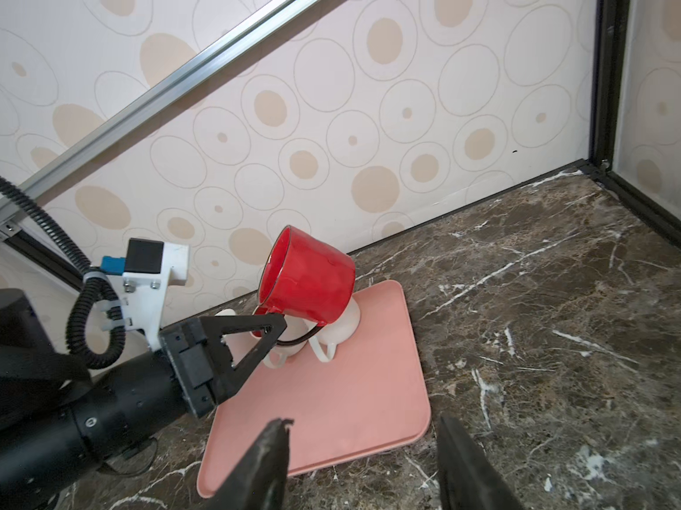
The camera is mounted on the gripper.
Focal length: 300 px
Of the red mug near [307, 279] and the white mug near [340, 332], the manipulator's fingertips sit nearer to the red mug.
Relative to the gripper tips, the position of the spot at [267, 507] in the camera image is lower.
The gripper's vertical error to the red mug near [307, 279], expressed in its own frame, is 6.0 cm down.
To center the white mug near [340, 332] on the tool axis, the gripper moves 3.3 cm to the left and 24.2 cm down.
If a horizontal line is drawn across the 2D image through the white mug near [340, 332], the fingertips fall below it.
